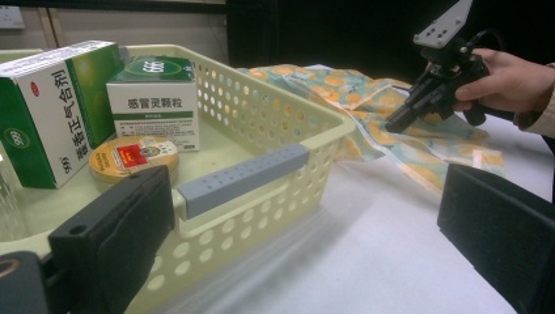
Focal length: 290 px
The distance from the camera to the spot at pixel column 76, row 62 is 240 mm.
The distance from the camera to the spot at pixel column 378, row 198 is 275 mm.
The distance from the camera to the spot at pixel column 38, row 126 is 205 mm.
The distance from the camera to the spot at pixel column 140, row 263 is 76 mm.
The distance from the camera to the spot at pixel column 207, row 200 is 126 mm.
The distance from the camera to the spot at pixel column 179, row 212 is 121 mm.
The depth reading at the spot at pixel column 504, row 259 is 67 mm.
